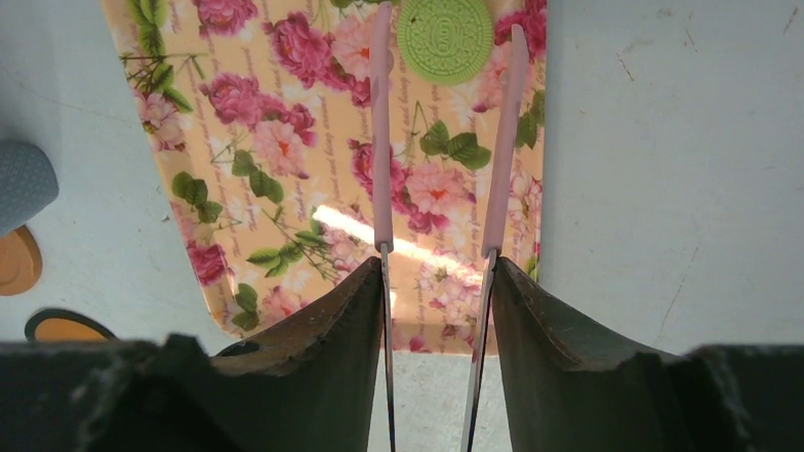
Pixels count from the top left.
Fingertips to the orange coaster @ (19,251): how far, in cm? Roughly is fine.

About 34 cm.

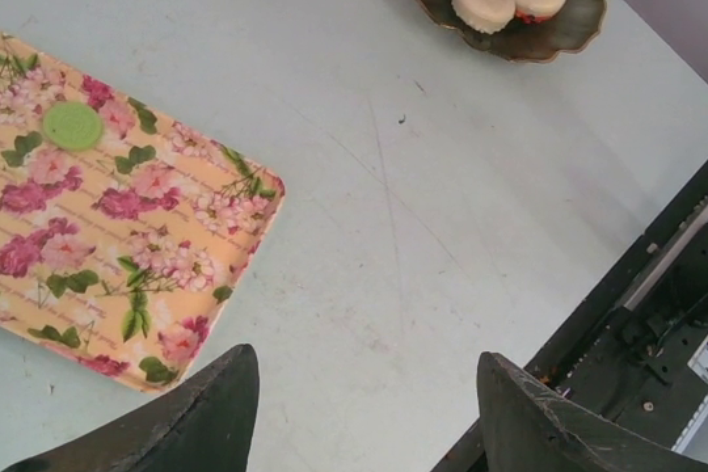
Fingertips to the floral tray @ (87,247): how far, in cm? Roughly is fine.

About 38 cm.

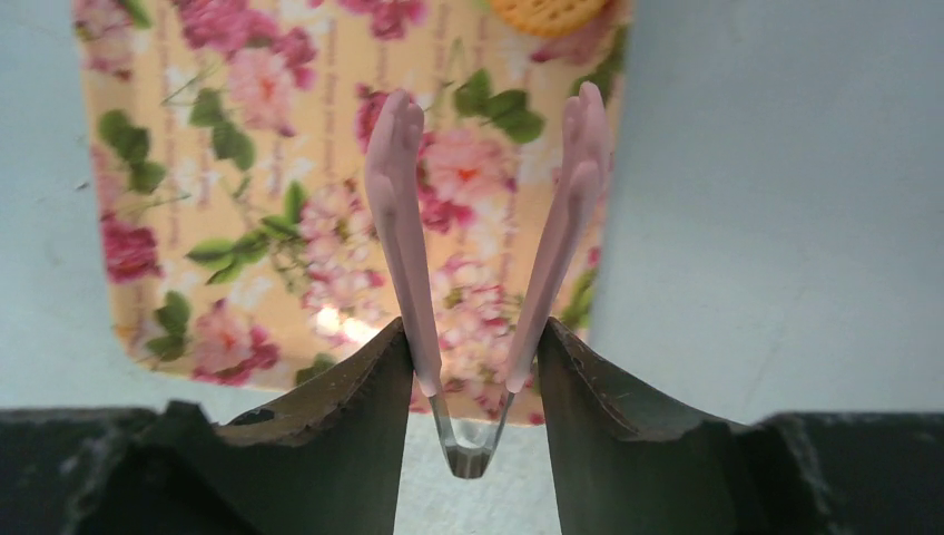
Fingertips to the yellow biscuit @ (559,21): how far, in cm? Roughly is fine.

About 11 cm.

